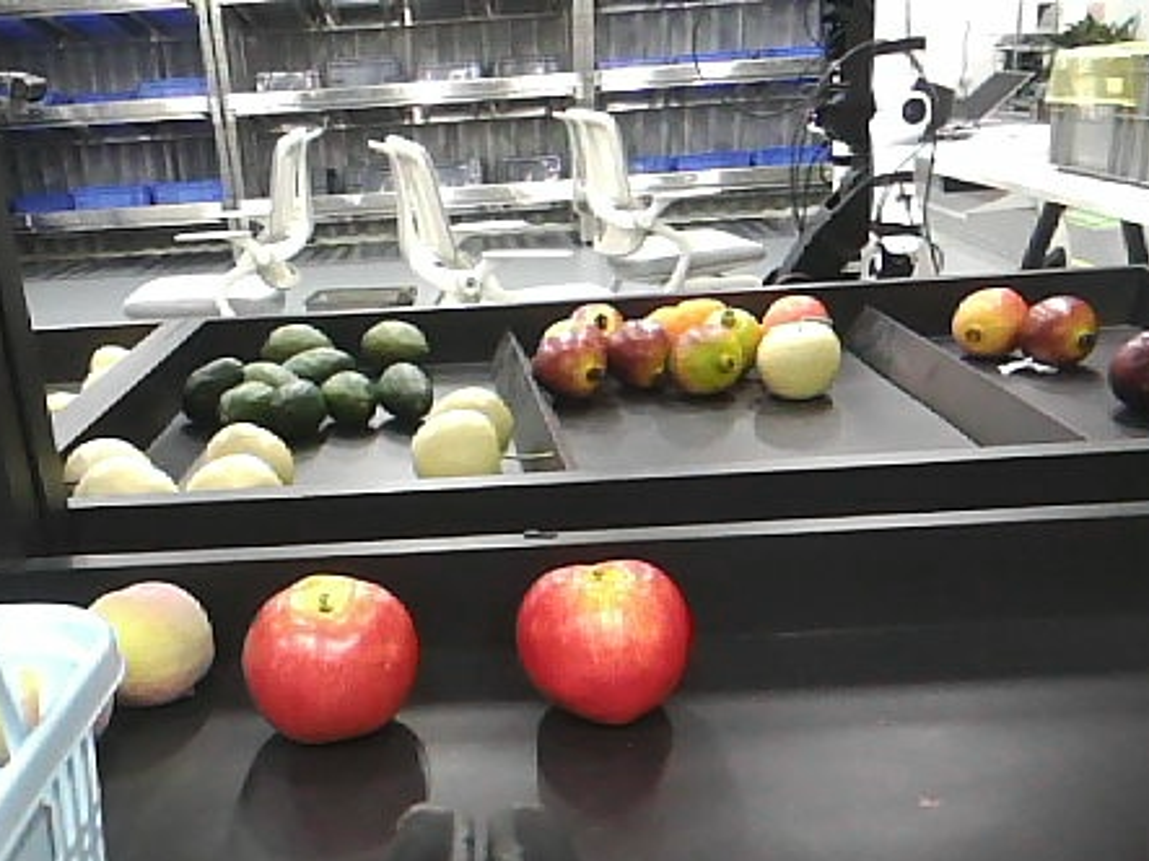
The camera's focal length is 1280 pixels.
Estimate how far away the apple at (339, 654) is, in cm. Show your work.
True span ≈ 9.7 cm
Edges: (245, 678), (416, 636)
Span in the image = sqrt((416 - 245)^2 + (678 - 636)^2) = 176 px
Depth = focal length * true span / span in the image = 1280 * 9.7 / 176 = 70.5 cm
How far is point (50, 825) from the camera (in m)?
0.464
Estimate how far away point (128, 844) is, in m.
0.643
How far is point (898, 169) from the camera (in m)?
2.105
